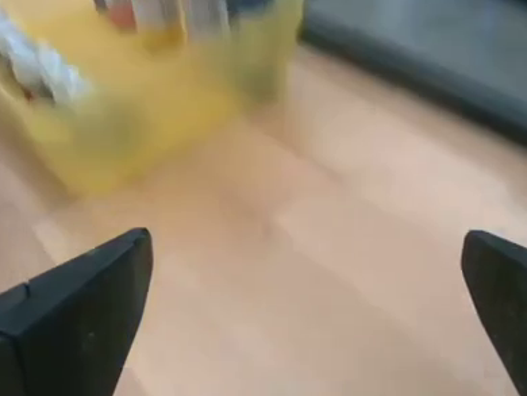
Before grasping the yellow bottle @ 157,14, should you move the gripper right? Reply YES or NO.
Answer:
NO
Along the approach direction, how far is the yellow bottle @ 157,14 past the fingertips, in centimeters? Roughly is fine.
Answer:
26 centimeters
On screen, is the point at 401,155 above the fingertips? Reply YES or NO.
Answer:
YES
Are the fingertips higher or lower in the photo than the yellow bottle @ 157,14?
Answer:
lower
